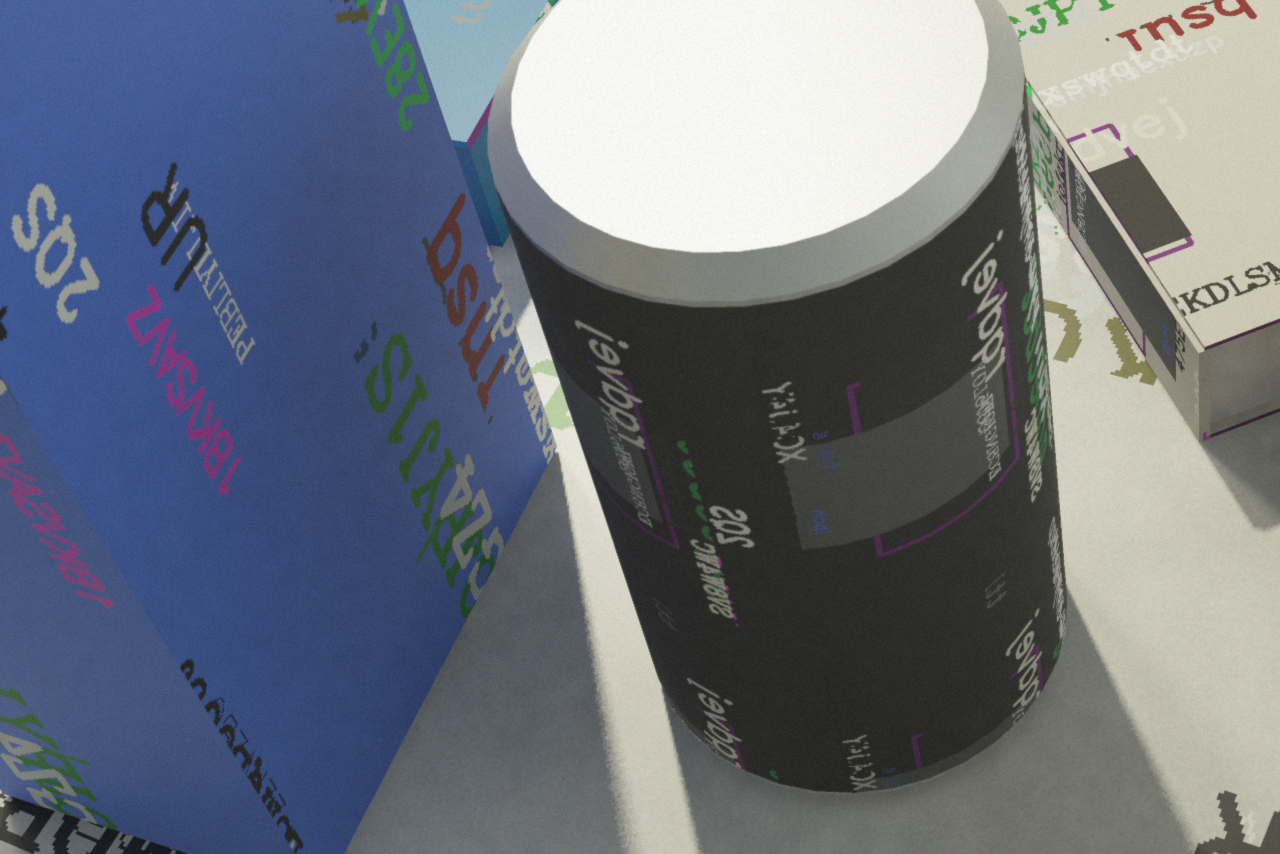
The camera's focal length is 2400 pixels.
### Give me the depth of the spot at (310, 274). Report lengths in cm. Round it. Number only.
33

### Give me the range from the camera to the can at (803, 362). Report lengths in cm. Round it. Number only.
28

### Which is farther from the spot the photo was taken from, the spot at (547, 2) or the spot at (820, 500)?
spot at (547, 2)

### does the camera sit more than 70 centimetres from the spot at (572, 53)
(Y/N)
N.

